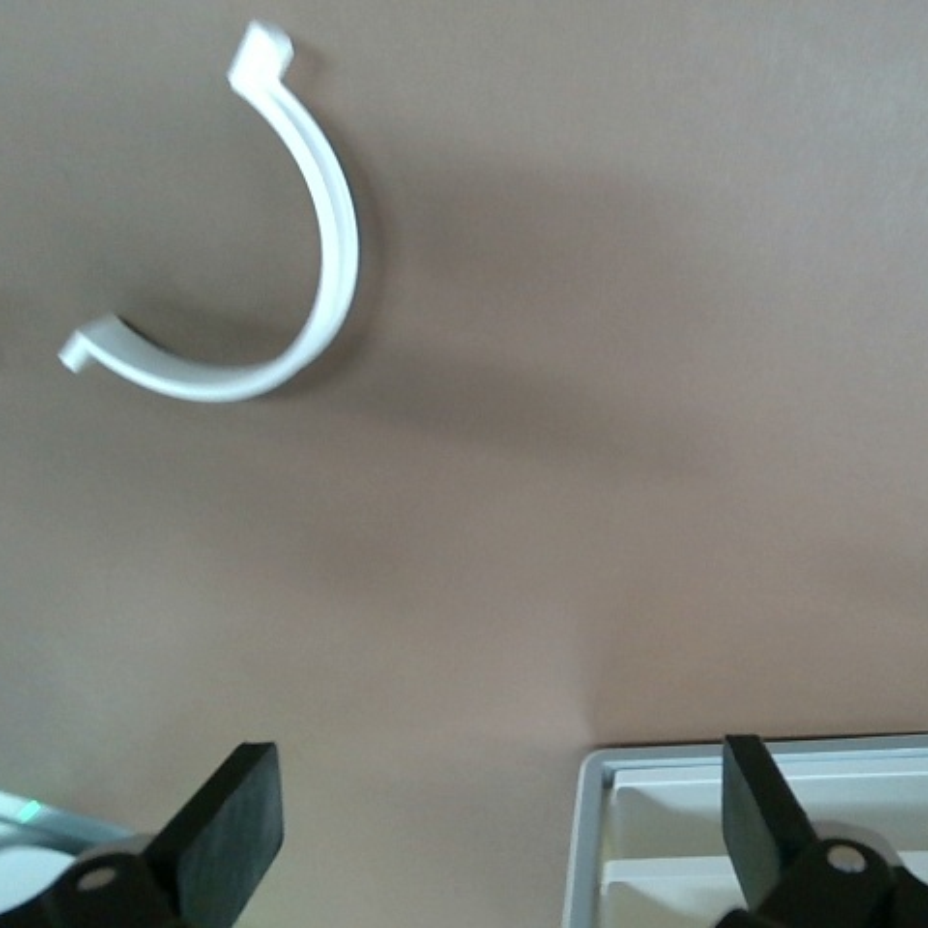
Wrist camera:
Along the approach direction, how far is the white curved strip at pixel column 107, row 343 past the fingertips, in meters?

~0.214 meters

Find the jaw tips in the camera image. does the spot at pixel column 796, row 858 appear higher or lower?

lower

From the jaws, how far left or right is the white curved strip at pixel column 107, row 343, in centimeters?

left by 21.1 centimeters

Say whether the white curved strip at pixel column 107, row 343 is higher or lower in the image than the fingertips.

higher

